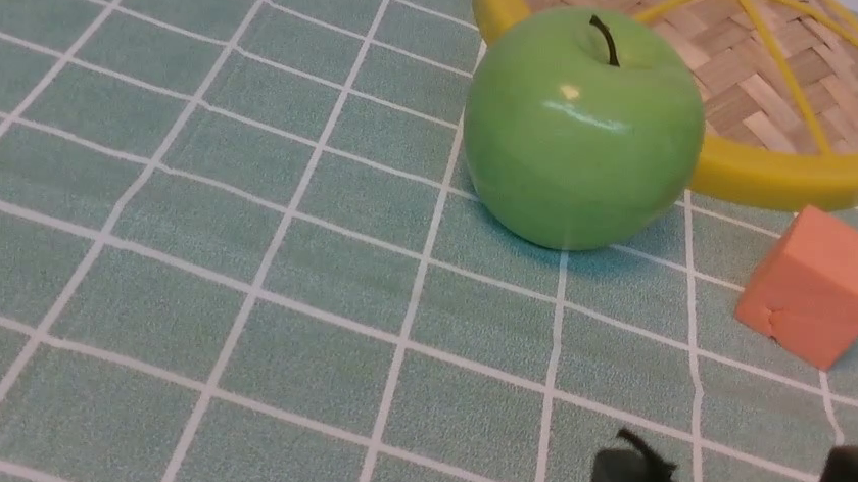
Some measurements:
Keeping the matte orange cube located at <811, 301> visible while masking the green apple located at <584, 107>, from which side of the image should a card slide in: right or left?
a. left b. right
a
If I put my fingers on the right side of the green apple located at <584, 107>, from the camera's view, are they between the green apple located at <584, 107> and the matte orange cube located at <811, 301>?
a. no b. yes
b
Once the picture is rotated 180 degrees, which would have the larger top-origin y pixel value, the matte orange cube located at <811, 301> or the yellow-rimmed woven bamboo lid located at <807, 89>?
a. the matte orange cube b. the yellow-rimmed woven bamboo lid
b
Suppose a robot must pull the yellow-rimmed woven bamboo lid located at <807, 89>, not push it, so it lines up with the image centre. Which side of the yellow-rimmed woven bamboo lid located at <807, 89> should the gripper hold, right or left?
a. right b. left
b
